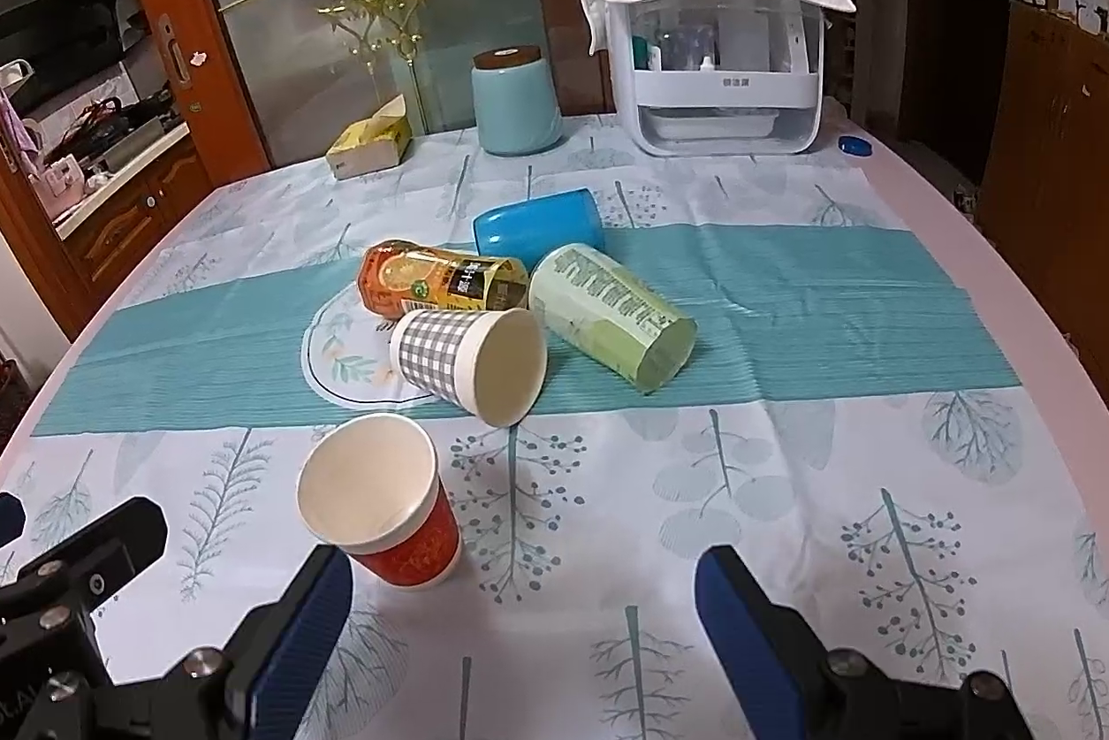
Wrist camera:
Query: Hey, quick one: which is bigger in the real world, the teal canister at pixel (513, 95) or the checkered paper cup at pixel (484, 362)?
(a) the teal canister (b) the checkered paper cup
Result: (a) the teal canister
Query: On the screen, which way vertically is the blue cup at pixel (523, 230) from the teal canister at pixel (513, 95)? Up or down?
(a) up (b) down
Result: (b) down
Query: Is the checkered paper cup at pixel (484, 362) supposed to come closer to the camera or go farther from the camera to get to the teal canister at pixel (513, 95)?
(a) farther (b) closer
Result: (a) farther
